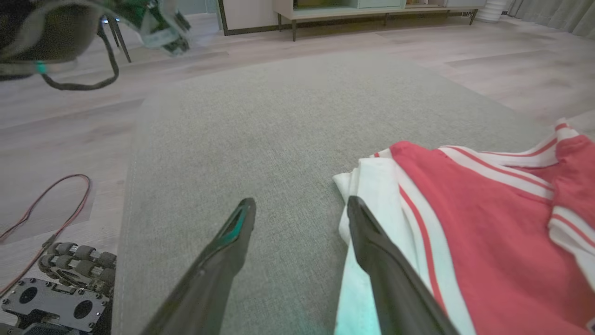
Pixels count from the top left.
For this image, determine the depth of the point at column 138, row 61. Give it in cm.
The depth is 152.6cm.
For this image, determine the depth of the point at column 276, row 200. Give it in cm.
The depth is 18.2cm.
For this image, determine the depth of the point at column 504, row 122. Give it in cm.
The depth is 25.9cm.
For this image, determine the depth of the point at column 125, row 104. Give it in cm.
The depth is 111.4cm.
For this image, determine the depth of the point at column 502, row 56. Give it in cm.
The depth is 152.1cm.
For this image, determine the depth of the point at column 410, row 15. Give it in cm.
The depth is 232.5cm.
